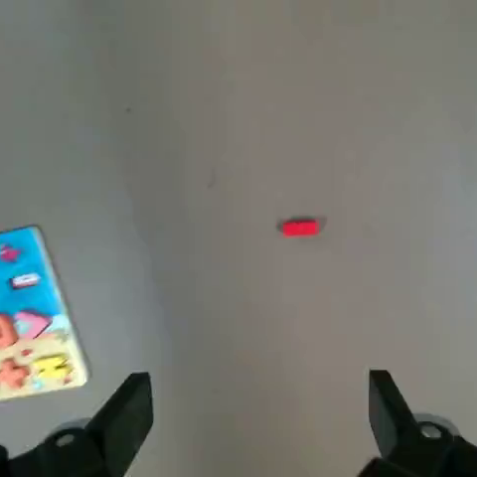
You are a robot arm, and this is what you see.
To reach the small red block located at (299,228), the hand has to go right.
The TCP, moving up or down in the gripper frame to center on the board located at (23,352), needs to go 95 mm down.
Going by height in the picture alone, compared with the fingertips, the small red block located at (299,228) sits higher.
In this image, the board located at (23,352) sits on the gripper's left.
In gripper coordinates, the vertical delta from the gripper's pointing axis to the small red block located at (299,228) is 43 mm up.
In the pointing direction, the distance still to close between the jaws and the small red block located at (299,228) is 200 mm.
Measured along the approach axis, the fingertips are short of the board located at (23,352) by 245 mm.
